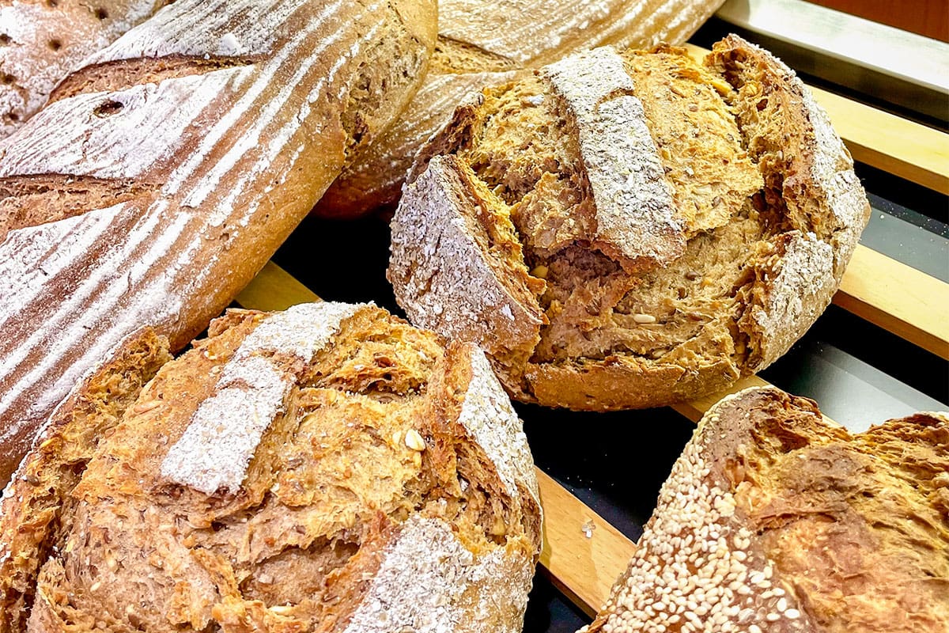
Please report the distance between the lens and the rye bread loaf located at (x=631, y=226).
Roughly 44 centimetres from the viewpoint.
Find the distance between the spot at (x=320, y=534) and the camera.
Roughly 38 centimetres.
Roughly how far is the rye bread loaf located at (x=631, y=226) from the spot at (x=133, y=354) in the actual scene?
About 21 centimetres apart.
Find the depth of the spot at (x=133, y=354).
That's 44 centimetres.
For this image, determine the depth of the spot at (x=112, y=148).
It's 49 centimetres away.
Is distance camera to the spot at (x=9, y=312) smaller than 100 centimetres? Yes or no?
Yes
